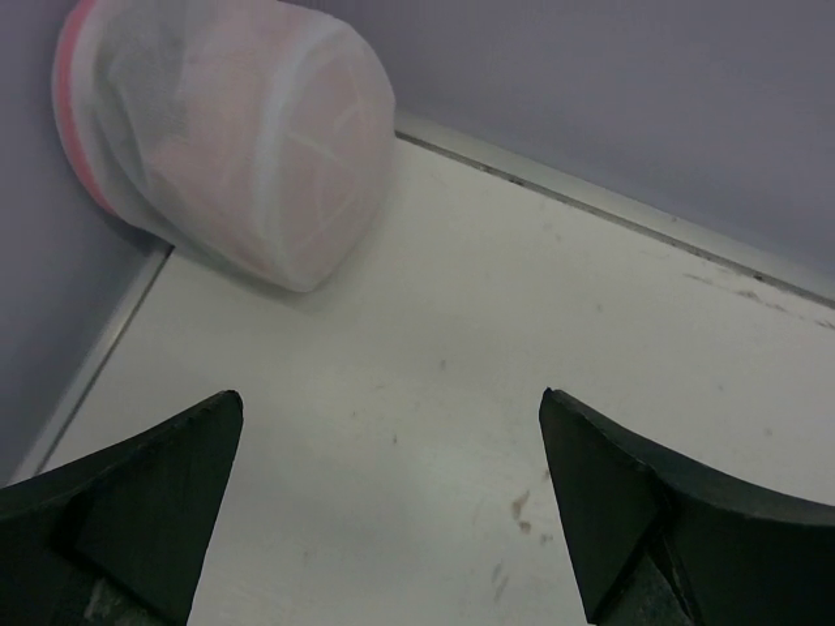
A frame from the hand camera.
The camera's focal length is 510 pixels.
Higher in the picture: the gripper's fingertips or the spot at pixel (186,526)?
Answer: The gripper's fingertips.
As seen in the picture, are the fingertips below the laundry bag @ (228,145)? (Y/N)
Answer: Y.
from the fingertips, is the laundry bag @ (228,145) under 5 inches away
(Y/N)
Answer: N.
